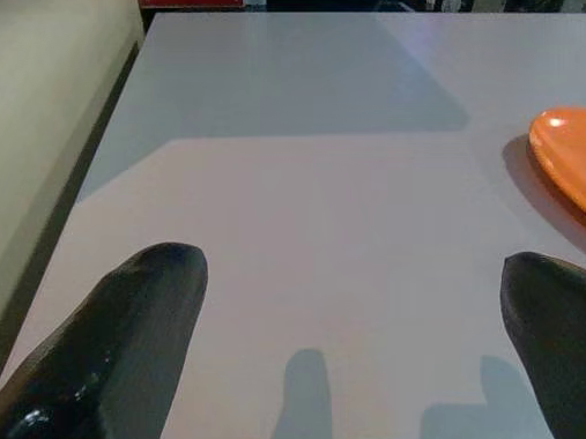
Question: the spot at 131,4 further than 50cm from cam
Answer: Yes

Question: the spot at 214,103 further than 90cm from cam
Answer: No

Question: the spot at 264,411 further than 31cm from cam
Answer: No

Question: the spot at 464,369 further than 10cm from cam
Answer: Yes

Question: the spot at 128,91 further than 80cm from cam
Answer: No

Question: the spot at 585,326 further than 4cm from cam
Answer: Yes

